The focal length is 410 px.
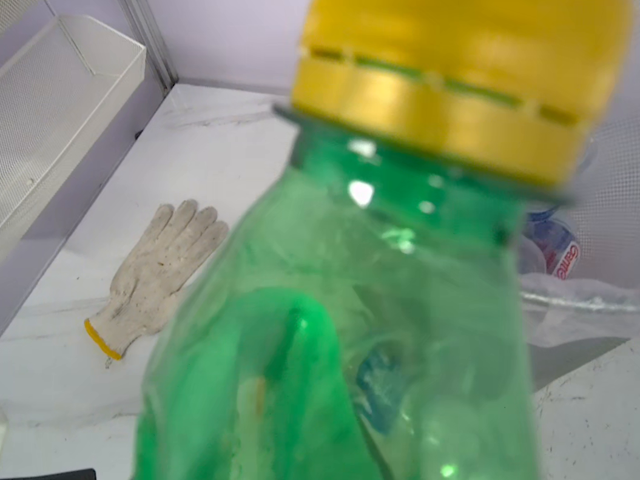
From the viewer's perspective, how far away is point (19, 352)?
0.509 m

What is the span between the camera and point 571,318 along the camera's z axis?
0.670 ft

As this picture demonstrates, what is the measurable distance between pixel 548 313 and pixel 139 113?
0.736 m

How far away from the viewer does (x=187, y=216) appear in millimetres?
582

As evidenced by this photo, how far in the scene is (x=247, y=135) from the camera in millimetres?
661

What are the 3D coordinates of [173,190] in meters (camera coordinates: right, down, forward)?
(-0.234, -0.074, 0.618)

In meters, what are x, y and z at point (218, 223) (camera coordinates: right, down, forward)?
(-0.148, -0.024, 0.574)

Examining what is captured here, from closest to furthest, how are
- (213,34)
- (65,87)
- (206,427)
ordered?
(206,427) < (65,87) < (213,34)

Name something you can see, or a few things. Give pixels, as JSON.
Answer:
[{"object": "clear bottle", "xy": [555, 250]}]

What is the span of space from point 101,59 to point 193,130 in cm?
18.9

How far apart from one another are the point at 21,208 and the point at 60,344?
19.8cm

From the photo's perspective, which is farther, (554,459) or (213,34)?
(213,34)

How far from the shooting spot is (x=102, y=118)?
0.481 metres

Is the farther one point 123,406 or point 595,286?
point 123,406

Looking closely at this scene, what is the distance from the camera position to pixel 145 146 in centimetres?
67.5

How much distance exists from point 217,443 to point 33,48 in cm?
60.4

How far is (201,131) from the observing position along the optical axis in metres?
0.675

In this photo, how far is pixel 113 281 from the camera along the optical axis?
53.6cm
